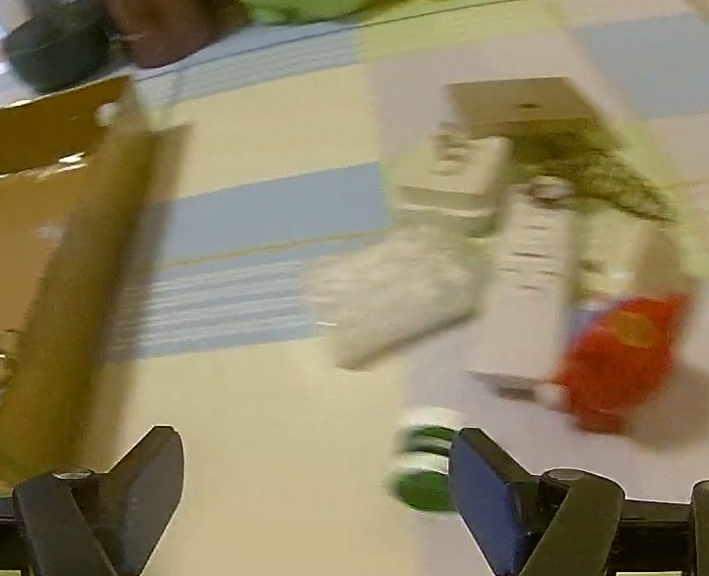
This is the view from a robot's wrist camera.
The camera sees the point at (580, 69) at a depth of 19.1 in.
The 3D distance between the point at (571, 445) and the point at (20, 314) comes to 13.5 in.
From the camera's viewpoint, the closer of the point at (450, 193) and the point at (264, 539) is the point at (264, 539).
By my estimate, the point at (585, 222) is 14.8 in from the camera.
Looking through the camera, the point at (20, 314) is about 16.7 in away.
The point at (339, 29) has a depth from the camera of 24.2 in.
The real-world distance between the point at (450, 193) and the point at (264, 539) is approximately 8.0 in.
The camera sees the point at (571, 445) at a depth of 11.2 in.
